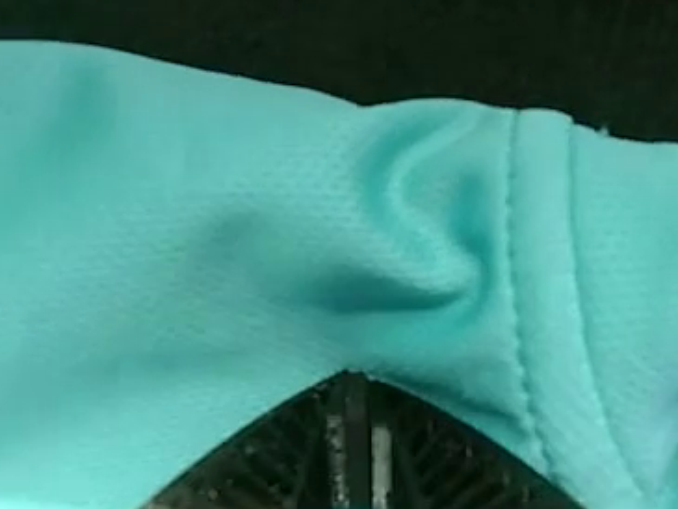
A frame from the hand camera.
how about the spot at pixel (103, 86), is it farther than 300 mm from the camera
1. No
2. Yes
1. No
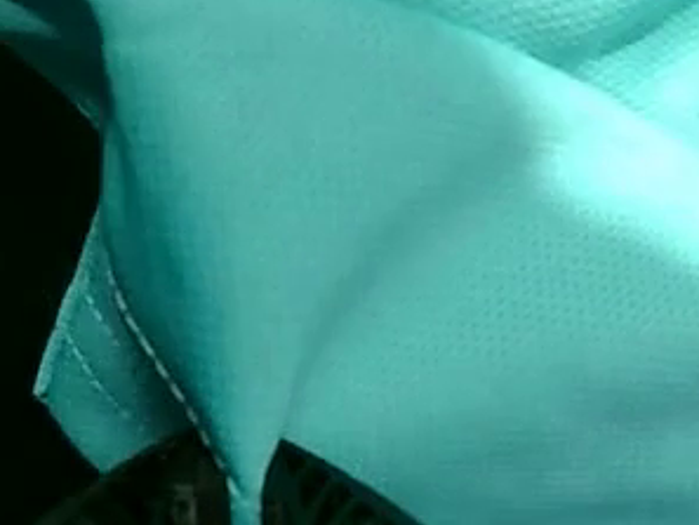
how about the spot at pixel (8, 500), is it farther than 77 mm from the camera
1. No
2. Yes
2. Yes
